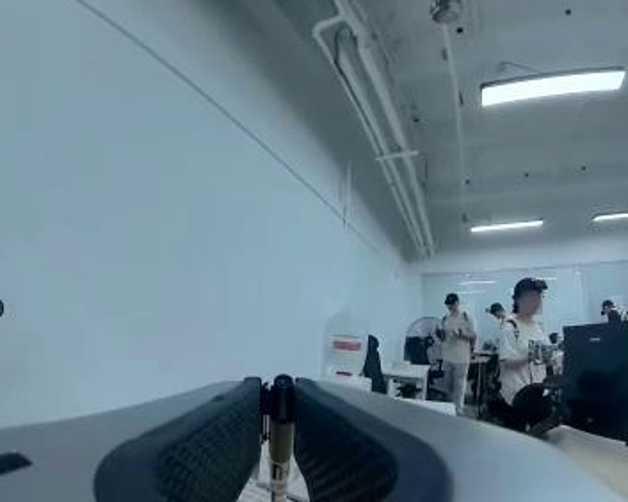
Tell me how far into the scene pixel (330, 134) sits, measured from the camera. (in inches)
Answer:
Looks like 94.3 inches.
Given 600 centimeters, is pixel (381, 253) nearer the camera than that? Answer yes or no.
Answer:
yes
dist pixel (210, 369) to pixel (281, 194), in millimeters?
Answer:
Somewhere around 1031 millimeters.
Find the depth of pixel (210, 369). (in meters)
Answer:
Maybe 1.014 meters.
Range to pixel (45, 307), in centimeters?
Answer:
Close to 49.5 centimeters.
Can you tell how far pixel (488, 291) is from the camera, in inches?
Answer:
Estimated at 193.5 inches.
